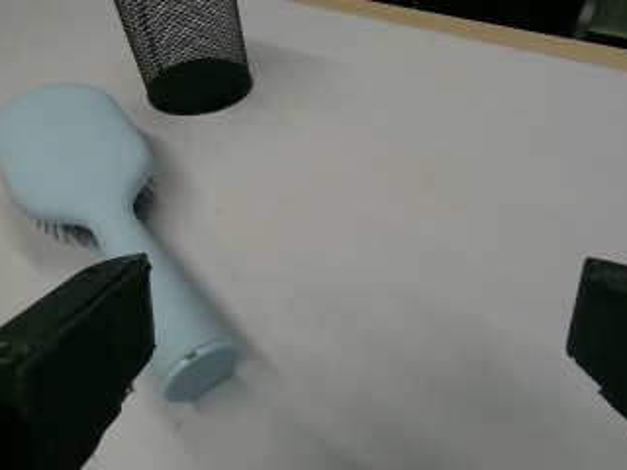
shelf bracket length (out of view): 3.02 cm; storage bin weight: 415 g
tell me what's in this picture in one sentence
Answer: a light blue hairbrush lies bristles-down on a white table near a black mesh cup, with dark gripper fingers at the left and right edges.
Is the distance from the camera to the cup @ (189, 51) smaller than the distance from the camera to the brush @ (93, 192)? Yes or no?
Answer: No
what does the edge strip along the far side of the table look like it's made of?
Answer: it looks like it's made of light-coloured wood.
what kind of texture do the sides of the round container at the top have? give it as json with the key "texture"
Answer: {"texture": "mesh"}
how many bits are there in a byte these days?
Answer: eight bits
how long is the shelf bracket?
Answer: the shelf bracket is 3.02 cm long.
